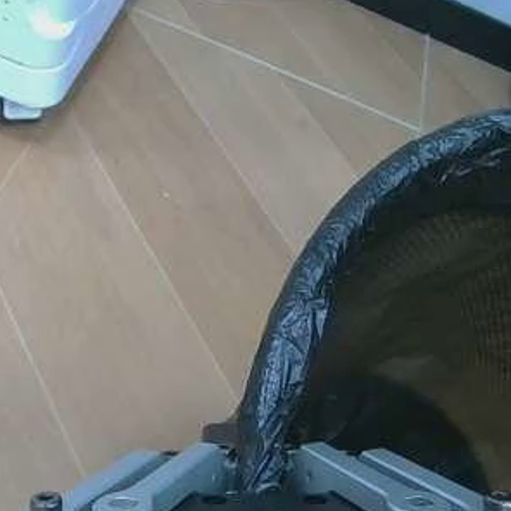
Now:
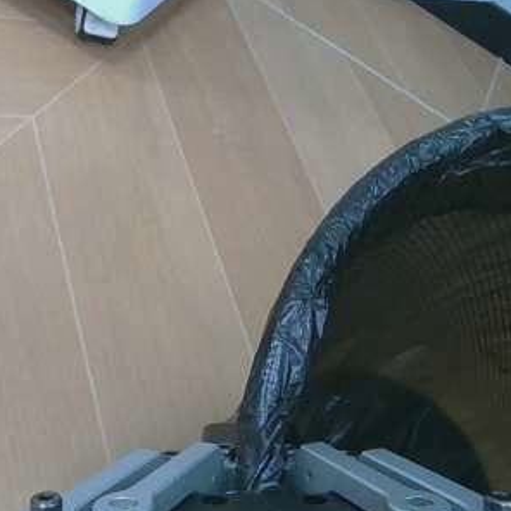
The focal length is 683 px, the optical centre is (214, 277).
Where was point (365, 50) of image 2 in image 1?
[295, 61]
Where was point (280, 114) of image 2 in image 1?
[227, 156]
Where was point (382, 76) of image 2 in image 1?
[318, 86]
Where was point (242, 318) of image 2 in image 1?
[239, 400]
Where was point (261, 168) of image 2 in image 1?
[221, 223]
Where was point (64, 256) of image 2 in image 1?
[42, 383]
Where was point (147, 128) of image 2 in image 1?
[95, 209]
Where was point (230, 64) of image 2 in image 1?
[164, 112]
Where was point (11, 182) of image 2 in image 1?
out of view
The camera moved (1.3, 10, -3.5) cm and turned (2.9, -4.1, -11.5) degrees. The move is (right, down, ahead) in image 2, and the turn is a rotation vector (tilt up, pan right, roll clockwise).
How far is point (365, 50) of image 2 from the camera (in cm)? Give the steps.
Match in image 1: (295, 61)
Lens distortion: small
With the camera's turn undone = (295, 61) rotated by (-2.9, 4.1, 11.5) degrees = (381, 121)
Disparity in y = 121 - 50 = 71 px
Pixels from centre = 121 - 277 = -156 px
Depth = (focal length × move down - pixels from centre × move ahead) / disparity = (683 × 10 - (-156) × (-3.5)) / 71 = (6830 - 546) / 71 = 6284 / 71 = 88.5 cm
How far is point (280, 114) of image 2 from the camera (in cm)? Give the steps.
Match in image 1: (227, 156)
Lens distortion: small
With the camera's turn undone = (227, 156) rotated by (-2.9, 4.1, 11.5) degrees = (296, 201)
Disparity in y = 201 - 114 = 87 px
Pixels from centre = 201 - 277 = -76 px
Depth = (focal length × move down - pixels from centre × move ahead) / disparity = (683 × 10 - (-76) × (-3.5)) / 87 = (6830 - 266) / 87 = 6564 / 87 = 75.4 cm
